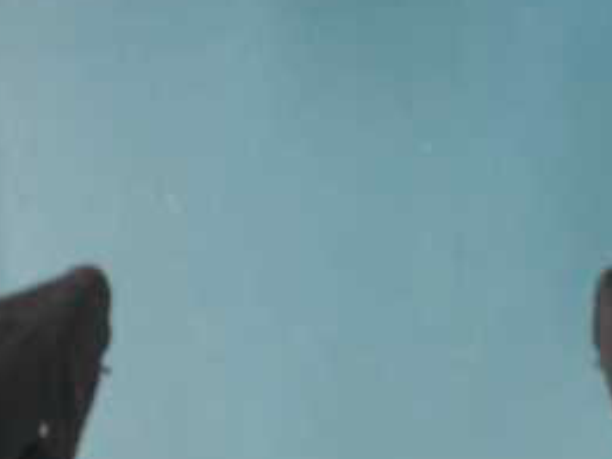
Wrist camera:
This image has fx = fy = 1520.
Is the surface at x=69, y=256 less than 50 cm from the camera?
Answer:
yes
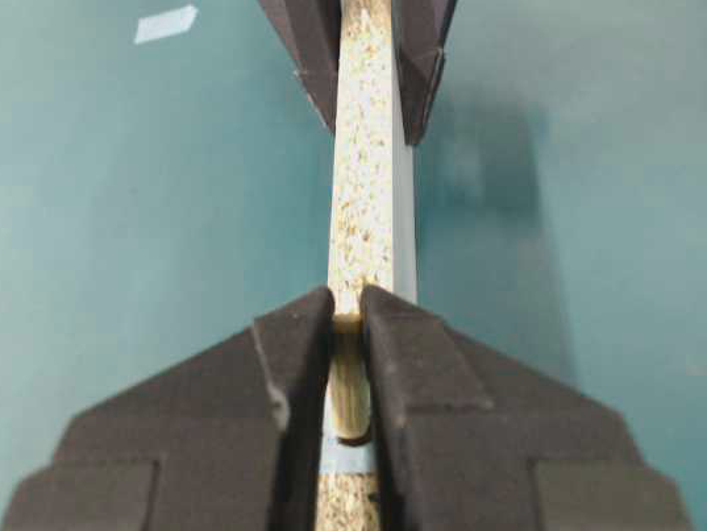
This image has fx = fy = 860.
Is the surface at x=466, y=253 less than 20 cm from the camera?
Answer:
no
